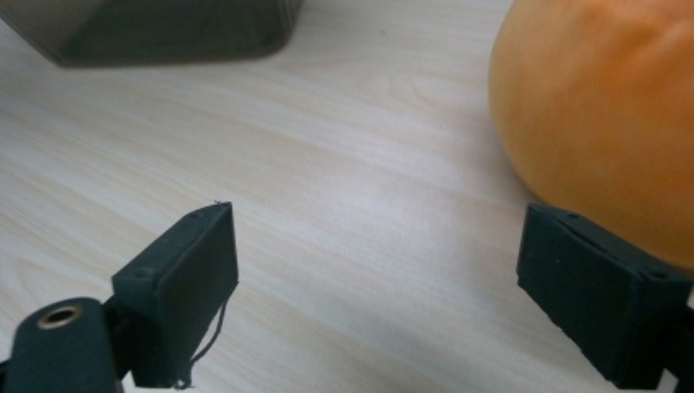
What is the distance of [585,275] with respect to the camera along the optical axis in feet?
0.233

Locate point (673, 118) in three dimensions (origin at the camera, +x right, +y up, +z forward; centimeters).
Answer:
(8.2, 1.9, 8.8)

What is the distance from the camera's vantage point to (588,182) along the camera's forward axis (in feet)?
0.375

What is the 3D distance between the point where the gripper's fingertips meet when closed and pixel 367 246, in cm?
5.4

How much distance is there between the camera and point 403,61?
0.232 m

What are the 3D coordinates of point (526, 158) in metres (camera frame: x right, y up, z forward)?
(0.069, 0.015, 0.135)

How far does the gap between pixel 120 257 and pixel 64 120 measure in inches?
5.23

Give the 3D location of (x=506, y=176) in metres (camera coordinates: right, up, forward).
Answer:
(0.079, 0.010, 0.175)

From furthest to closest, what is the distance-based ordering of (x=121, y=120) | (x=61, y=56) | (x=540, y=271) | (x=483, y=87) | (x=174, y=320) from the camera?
(x=61, y=56) → (x=121, y=120) → (x=483, y=87) → (x=540, y=271) → (x=174, y=320)

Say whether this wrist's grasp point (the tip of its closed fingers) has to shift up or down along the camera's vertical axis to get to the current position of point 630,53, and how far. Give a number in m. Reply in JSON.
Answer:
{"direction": "up", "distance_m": 0.044}

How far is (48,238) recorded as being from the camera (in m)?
0.188

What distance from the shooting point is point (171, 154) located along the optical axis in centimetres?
21.2

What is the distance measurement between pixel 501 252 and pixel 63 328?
0.492 ft

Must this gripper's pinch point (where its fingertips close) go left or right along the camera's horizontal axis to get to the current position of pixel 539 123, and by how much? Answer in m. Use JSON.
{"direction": "right", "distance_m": 0.057}

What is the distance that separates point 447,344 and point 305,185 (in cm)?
10.1

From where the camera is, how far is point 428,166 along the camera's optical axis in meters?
0.184

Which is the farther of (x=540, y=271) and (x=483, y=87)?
(x=483, y=87)

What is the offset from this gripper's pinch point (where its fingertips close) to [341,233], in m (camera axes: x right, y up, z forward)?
(-0.011, -0.011, 0.057)

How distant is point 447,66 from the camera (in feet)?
0.735

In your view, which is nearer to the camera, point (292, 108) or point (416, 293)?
point (416, 293)

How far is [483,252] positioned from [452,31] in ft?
0.536

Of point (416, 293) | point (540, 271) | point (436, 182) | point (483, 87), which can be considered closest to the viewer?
point (540, 271)

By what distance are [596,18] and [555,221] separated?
0.204 feet

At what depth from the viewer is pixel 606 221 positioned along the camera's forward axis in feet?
0.376

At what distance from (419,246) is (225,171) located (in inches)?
4.51

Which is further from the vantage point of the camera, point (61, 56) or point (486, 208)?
point (61, 56)

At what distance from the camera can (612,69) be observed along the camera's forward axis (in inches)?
3.79
